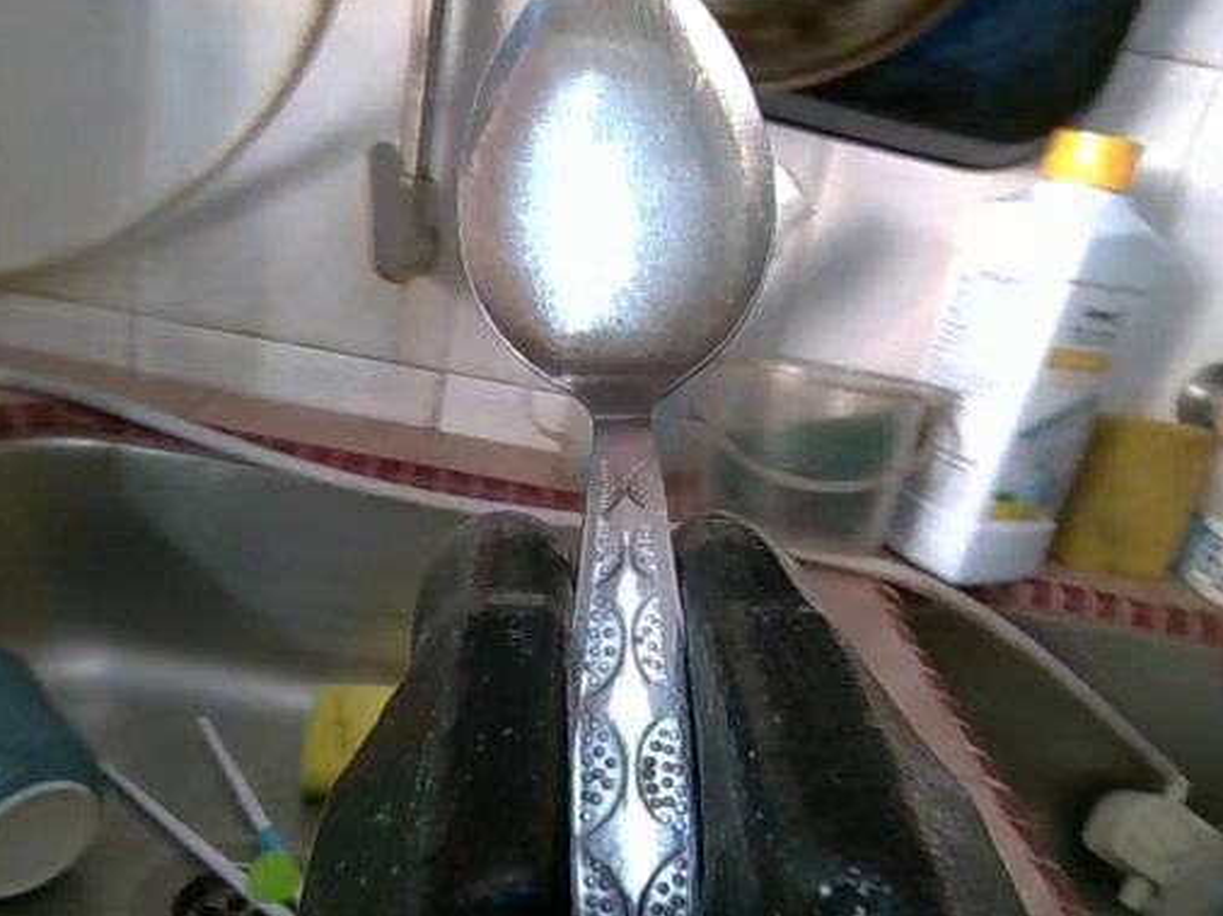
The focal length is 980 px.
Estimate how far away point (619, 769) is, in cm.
7.0
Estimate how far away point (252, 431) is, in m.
0.527
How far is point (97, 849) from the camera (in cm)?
43.9
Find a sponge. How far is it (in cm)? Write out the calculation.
Location: (346, 711)
Opposite edges: (300, 792), (360, 684)
Span in the image = √((360 - 300)² + (792 - 684)²) = 124 px
Physical span ≈ 6.7 cm
Depth = focal length × physical span / span in the image = 980 × 6.7 / 124 = 53.0 cm
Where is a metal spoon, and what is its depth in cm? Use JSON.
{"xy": [615, 201], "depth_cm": 11.5}
